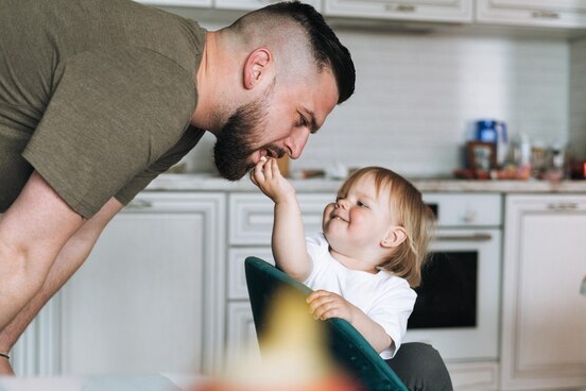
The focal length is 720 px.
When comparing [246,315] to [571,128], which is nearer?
[246,315]

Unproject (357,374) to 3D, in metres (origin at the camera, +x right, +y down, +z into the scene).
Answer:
(0.08, 0.21, 0.85)

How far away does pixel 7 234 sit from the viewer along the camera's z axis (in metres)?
1.01

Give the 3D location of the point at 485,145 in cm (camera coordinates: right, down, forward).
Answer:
(87, -23, 327)

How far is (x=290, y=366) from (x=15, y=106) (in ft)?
2.01

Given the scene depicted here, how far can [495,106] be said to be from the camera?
3470 millimetres

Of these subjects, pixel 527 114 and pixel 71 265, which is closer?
pixel 71 265

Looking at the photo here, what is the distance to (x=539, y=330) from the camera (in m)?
2.91

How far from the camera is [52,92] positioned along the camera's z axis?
109 centimetres

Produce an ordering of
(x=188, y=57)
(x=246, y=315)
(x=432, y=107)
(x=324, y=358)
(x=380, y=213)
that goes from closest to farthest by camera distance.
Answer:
(x=324, y=358)
(x=188, y=57)
(x=380, y=213)
(x=246, y=315)
(x=432, y=107)

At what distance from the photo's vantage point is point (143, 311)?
263cm

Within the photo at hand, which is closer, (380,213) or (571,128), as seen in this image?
(380,213)

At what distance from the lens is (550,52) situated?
3516 millimetres

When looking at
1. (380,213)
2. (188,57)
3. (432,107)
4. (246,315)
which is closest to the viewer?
(188,57)

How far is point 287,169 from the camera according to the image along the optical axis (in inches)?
117

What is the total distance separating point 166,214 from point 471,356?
1319 millimetres

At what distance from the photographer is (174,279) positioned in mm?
2634

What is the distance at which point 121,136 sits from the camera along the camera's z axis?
104cm

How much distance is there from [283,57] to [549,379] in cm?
216

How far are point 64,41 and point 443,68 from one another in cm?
256

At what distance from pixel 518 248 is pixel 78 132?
2.22 metres

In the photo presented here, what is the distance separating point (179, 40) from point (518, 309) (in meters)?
2.13

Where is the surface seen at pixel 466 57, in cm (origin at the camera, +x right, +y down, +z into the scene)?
(82, -65, 343)
